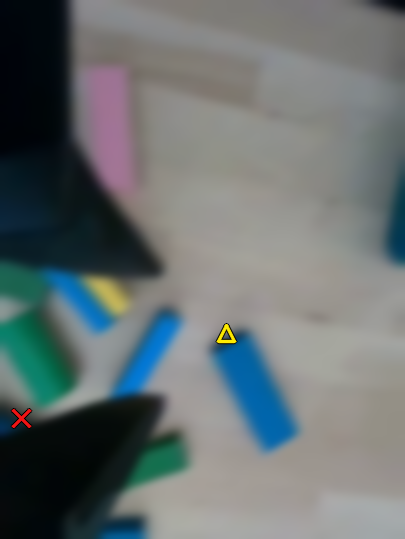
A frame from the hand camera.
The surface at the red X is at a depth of 255 millimeters.
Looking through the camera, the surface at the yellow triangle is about 274 millimeters away.
